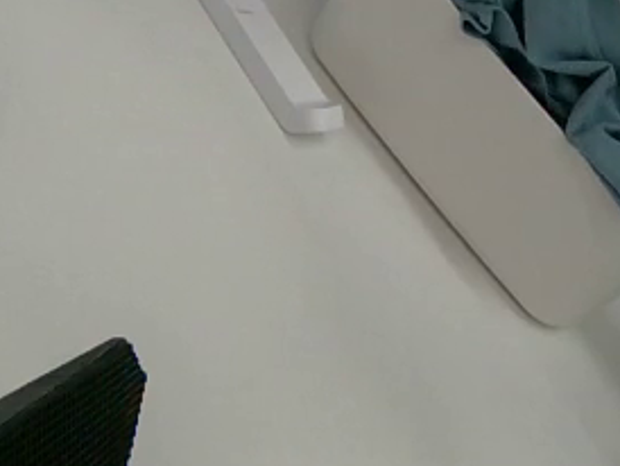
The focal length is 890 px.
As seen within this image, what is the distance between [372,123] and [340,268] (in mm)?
123

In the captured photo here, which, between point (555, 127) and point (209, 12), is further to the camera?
point (209, 12)

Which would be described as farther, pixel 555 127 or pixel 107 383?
pixel 555 127

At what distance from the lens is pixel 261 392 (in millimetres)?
429

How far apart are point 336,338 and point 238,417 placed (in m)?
0.078

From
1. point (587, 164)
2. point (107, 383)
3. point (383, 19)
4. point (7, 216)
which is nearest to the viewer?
point (107, 383)

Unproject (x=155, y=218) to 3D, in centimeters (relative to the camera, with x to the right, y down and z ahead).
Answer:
(-7.7, -0.7, 46.0)

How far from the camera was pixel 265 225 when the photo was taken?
0.494 meters

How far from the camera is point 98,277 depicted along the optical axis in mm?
424

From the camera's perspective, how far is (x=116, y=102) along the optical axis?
1.617 feet

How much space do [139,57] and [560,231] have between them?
0.861ft

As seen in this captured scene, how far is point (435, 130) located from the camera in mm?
540

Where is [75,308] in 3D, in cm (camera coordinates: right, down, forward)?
(-10.4, 3.4, 41.0)

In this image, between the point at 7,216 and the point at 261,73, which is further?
the point at 261,73

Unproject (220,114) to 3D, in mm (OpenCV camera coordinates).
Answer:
(-51, -69, 527)

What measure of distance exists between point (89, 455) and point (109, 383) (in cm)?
1.3

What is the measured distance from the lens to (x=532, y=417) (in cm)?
50.5

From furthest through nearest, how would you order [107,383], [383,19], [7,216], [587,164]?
1. [383,19]
2. [587,164]
3. [7,216]
4. [107,383]

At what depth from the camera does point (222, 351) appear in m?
0.433

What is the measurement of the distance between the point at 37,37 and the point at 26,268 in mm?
149

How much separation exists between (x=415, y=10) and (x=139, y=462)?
11.74 inches

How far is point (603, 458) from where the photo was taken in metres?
0.512

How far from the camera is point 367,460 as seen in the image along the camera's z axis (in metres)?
0.434
